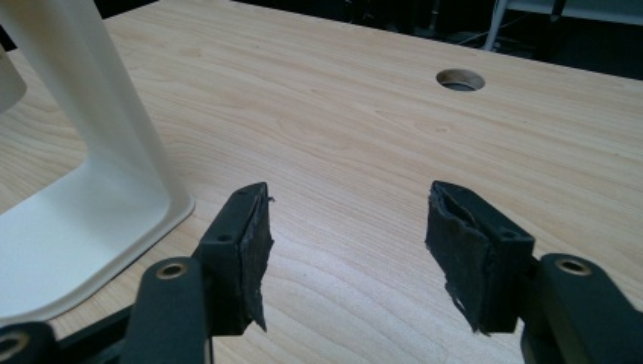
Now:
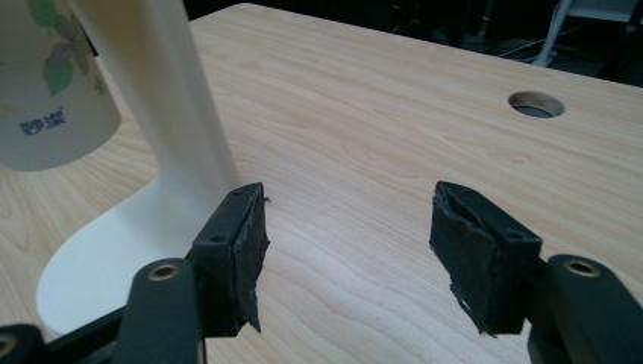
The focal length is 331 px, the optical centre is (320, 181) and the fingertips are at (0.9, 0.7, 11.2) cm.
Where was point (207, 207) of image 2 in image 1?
[140, 188]
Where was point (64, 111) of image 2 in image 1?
out of view
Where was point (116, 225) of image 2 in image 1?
[40, 210]
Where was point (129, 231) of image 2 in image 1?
[55, 214]
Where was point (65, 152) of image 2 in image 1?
out of view
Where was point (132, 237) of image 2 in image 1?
[58, 220]
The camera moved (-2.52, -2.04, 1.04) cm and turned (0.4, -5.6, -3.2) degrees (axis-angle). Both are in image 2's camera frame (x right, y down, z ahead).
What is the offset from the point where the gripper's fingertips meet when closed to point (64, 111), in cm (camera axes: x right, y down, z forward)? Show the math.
Match in image 1: out of view, so can't triangulate
Depth by eye ≈ 13.3 cm
Right of the camera = (x − centre x) × depth / focal length = (64 − 320) × 13.3 / 331 = -10.3 cm
Down from the camera = (y − centre y) × depth / focal length = (111 − 181) × 13.3 / 331 = -2.8 cm
From the fingertips = (right, down, depth) − fingertips = (-10.3, -2.8, 13.3) − (0.9, 0.7, 11.2) = (-11.2, -3.5, 2.1) cm
Is that point where the fingertips would close? no
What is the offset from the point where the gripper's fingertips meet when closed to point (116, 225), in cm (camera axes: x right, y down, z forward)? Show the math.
Match in image 1: (40, 210)
Lens distortion: small
Corrected for the turn = (40, 210) rotated by (-0.4, 5.6, 3.2) degrees = (90, 196)
Shift in y = 196 − 225 = -29 px
Pixels from centre = 196 − 181 = 15 px
Depth = (focal length × move down − pixels from centre × move ahead) / shift = (331 × (-2.04) − 15 × 1.04) / (-29) = (-675.24 − 15.6) / (-29) = -690.84 / (-29) = 23.8 cm
Right of the camera ≈ -14.9 cm
Down from the camera ≈ 3.2 cm
From the fingertips = (right, down, depth) − fingertips = (-14.9, 3.2, 23.8) − (0.9, 0.7, 11.2) = (-15.8, 2.5, 12.6) cm
Is that point where the fingertips would close? no
